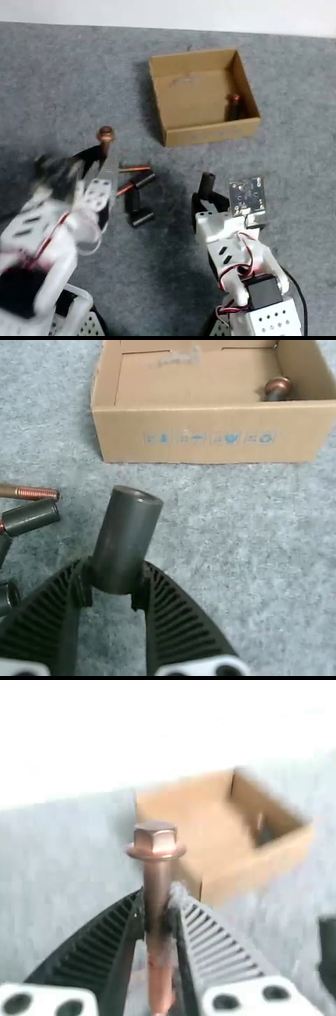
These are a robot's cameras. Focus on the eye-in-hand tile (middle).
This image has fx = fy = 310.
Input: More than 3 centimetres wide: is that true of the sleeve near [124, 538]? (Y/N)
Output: N
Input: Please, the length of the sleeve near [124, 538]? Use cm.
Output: 3.8
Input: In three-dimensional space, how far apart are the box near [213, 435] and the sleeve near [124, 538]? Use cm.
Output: 13.1
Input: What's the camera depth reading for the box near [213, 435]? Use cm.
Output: 21.1
